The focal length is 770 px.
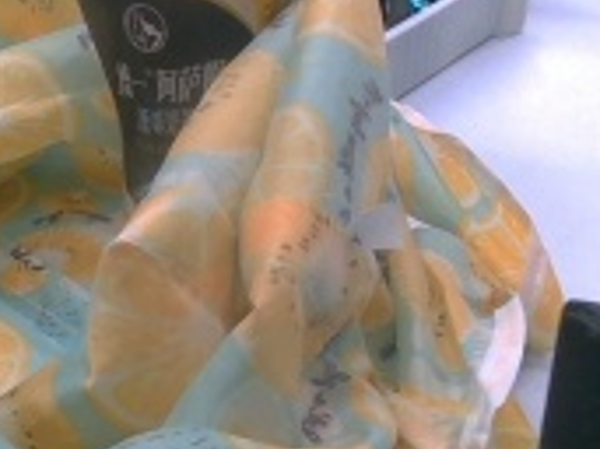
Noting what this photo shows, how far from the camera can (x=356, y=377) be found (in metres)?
0.141

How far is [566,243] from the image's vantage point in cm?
27.4

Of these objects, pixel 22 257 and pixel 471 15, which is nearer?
pixel 22 257

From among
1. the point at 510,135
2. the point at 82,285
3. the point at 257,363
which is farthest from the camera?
the point at 510,135

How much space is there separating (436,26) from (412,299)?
224mm

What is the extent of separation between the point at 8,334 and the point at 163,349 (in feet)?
0.400

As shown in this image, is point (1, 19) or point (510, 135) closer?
point (1, 19)

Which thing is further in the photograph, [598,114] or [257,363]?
[598,114]

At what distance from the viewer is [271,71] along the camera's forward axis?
0.166 m

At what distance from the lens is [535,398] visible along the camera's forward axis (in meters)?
0.213

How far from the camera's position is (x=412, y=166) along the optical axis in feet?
0.707

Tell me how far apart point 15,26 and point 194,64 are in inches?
3.76

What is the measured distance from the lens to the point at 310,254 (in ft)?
0.439

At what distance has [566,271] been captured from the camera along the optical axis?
0.262 m

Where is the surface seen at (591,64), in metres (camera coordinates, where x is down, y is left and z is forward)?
(-0.070, -0.127, 0.376)

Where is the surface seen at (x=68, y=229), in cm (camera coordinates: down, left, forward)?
(0.2, 8.5, 27.2)

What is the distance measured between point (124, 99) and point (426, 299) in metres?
0.099

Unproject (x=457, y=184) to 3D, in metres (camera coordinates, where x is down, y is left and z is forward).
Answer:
(-0.011, -0.042, 0.222)

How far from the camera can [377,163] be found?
0.516ft

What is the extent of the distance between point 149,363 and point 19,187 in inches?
6.52

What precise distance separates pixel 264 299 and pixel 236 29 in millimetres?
90

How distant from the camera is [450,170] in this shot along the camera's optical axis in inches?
8.83

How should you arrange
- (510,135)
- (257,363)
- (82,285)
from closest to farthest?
(257,363), (82,285), (510,135)
